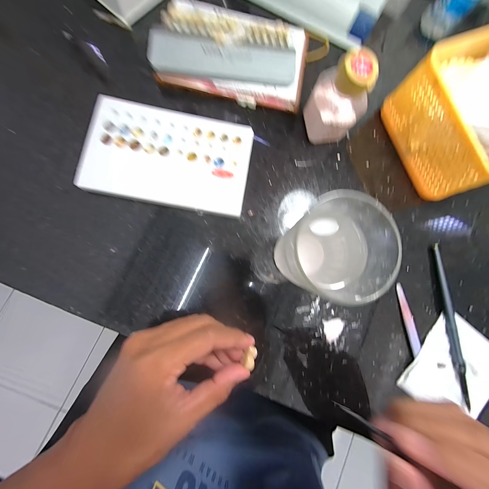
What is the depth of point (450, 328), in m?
0.21
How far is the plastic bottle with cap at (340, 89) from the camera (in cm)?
19.7
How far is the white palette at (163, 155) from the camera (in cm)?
20.6
